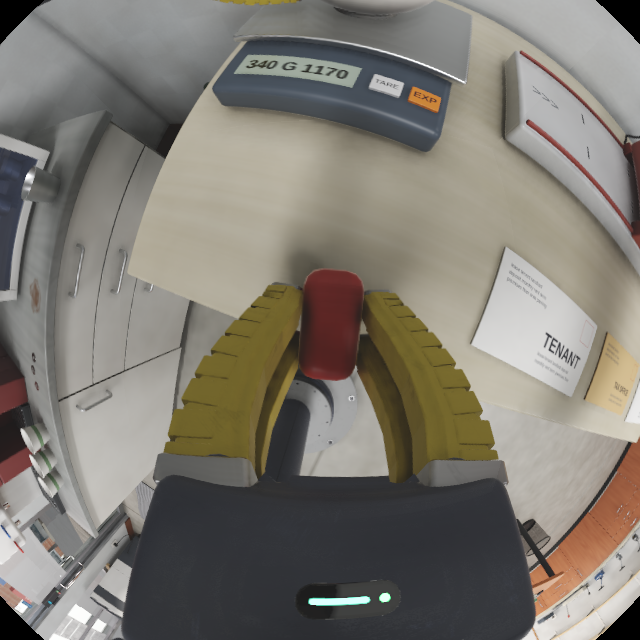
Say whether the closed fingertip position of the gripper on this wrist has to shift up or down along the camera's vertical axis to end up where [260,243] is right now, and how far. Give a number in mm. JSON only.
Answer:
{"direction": "up", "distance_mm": 66}

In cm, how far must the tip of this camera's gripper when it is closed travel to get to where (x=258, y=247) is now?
10.2

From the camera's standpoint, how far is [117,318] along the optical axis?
1.865 feet

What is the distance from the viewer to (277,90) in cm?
14.7

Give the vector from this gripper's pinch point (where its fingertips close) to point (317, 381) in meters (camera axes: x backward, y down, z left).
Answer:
(-0.847, 0.243, 0.016)

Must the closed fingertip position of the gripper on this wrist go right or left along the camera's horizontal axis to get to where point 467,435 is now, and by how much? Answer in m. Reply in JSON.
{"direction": "right", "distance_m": 0.038}

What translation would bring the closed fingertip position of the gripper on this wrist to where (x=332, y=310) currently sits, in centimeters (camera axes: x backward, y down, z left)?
(2.3, -0.7, 0.0)

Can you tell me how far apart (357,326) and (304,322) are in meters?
0.03

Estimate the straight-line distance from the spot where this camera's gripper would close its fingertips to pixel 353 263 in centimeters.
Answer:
7.6

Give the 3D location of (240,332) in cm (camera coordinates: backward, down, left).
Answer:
(-9.7, 0.5, 3.1)

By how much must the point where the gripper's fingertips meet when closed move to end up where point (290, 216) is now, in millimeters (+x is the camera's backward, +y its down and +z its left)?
(-52, -88, 30)

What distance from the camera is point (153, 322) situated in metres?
0.76

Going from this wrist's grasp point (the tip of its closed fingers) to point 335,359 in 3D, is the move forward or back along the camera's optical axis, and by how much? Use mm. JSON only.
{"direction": "back", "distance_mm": 20}

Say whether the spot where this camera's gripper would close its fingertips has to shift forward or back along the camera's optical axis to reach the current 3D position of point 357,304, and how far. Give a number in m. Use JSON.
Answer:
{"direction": "back", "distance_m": 0.021}

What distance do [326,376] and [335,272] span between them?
0.05 meters

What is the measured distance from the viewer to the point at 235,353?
0.09m

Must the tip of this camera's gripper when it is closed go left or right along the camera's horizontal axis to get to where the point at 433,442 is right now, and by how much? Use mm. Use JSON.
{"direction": "right", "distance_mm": 27}

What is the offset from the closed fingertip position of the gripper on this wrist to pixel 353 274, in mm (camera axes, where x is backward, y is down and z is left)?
(20, -25, -11)

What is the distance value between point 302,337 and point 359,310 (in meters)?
0.03

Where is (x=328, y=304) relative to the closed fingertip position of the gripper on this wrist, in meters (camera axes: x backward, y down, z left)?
(0.023, -0.010, 0.002)
